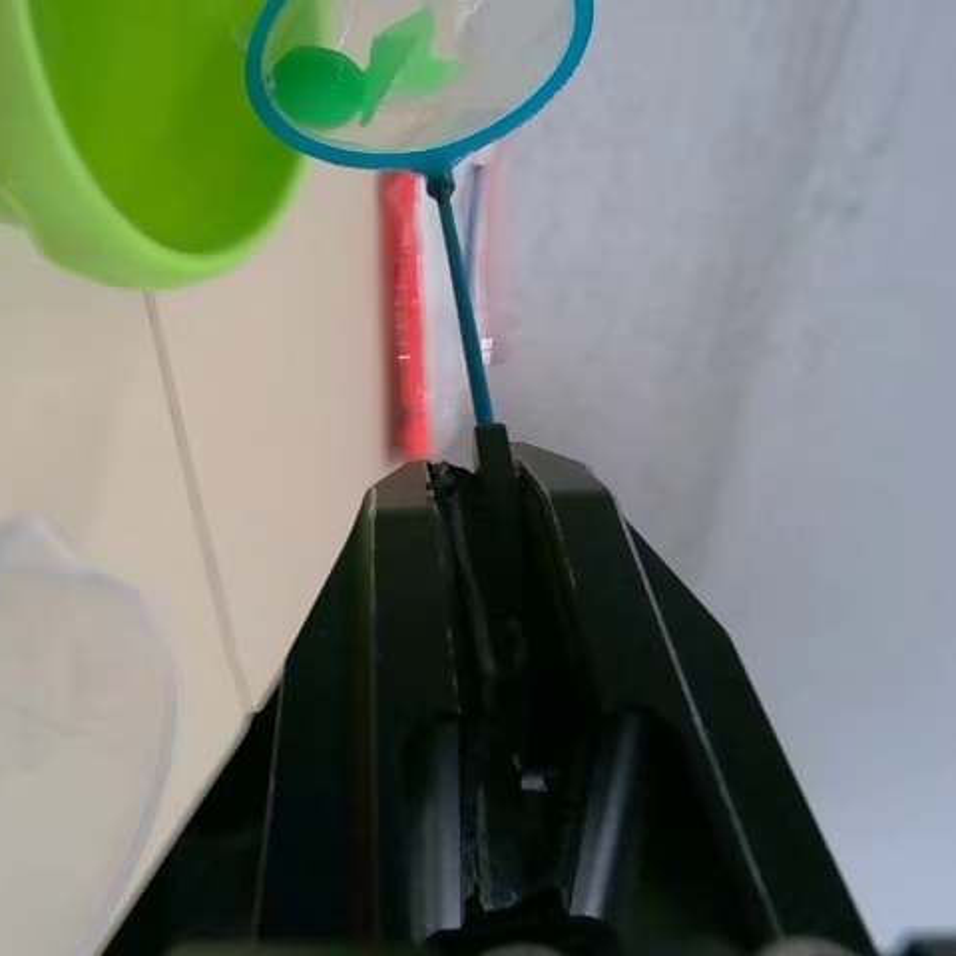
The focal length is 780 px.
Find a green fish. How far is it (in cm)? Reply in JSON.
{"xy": [321, 88], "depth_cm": 16.0}
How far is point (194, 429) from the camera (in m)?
0.33
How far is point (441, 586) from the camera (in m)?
0.07
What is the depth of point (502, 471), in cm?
8.0
